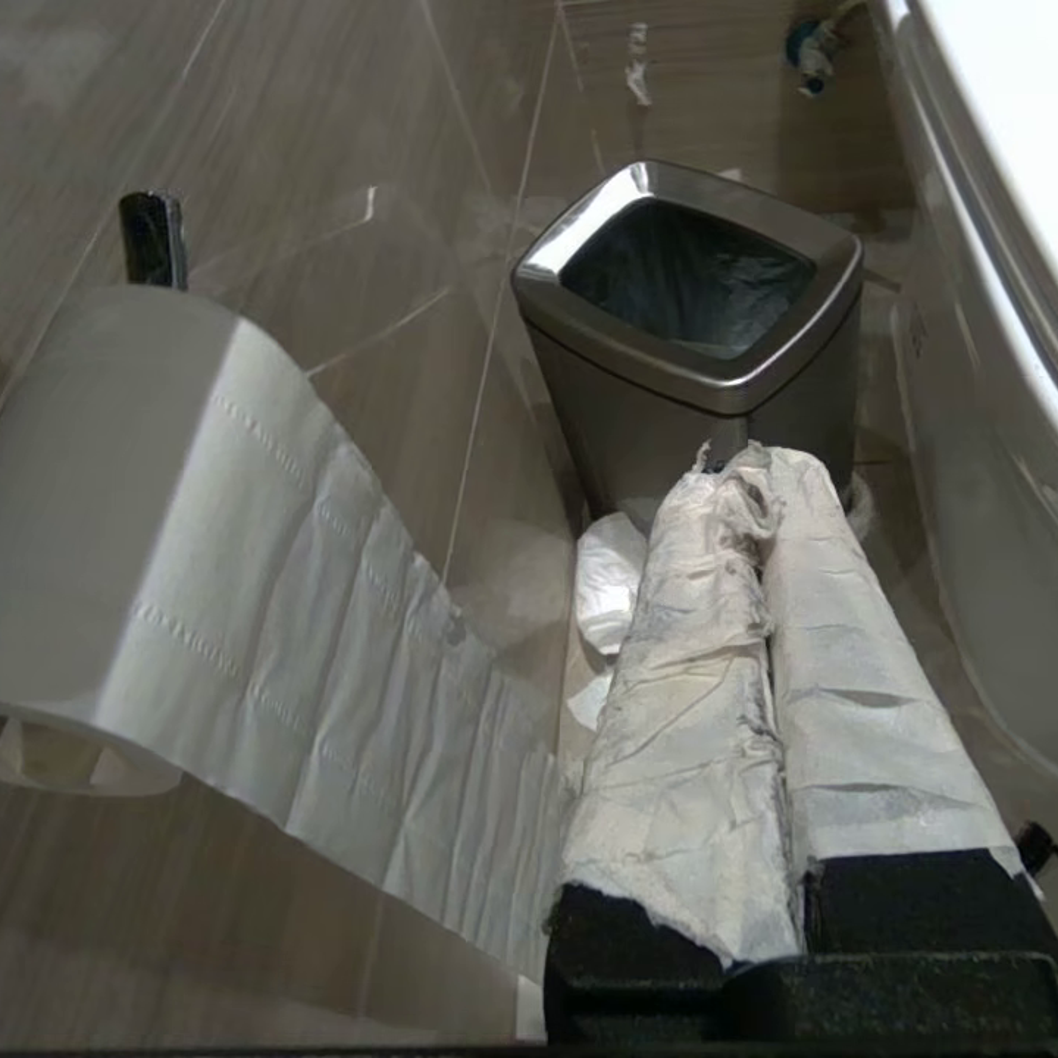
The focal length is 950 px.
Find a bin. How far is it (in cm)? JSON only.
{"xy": [689, 284], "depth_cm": 77.3}
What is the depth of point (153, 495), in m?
0.19
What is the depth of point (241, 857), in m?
0.36
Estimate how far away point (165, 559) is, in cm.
18.6
